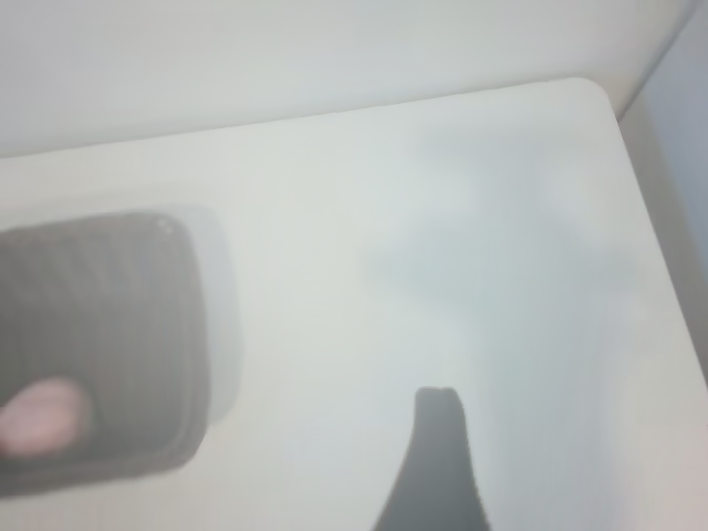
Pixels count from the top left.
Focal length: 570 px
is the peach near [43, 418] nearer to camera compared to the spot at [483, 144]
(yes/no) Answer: Yes
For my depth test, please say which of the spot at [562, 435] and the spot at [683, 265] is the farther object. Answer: The spot at [683, 265]
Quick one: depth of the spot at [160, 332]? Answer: 47.9cm
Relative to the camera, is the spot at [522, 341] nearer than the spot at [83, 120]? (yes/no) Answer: Yes
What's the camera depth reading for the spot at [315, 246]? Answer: 49.6cm
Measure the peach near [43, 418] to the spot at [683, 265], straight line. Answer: 57.5cm
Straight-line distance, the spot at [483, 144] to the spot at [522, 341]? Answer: 19.0cm
